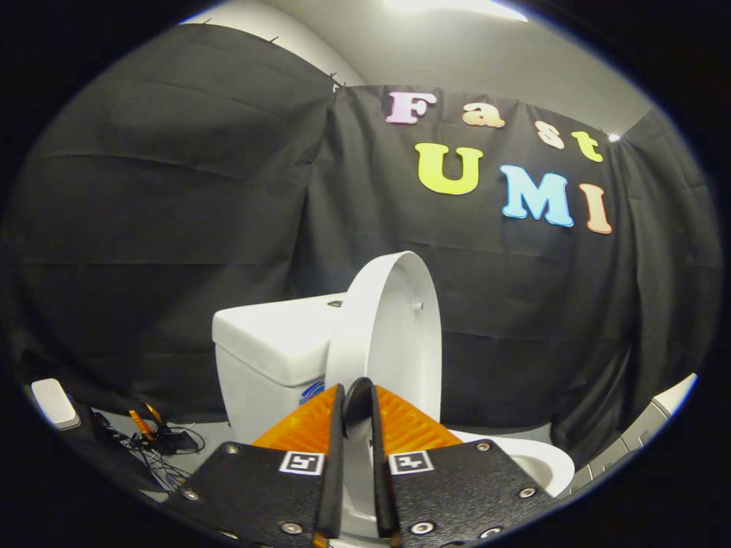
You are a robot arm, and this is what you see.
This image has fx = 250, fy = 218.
Prompt: How much farther from the camera is pixel <522, 396> than the cistern near <264, 342>?
Response: ~25.8 inches.

Prompt: How far is pixel <294, 252> from me, looking through this camera?
Response: ~41.3 inches.

Prompt: Looking at this photo, what's the depth of pixel <265, 209>?
Response: ~35.3 inches.

Prompt: I'd like the distance from the camera to pixel <202, 246>.
Response: ~28.1 inches.

Prompt: 50 inches — is pixel <445, 361> closer than that to the camera?
Response: Yes.

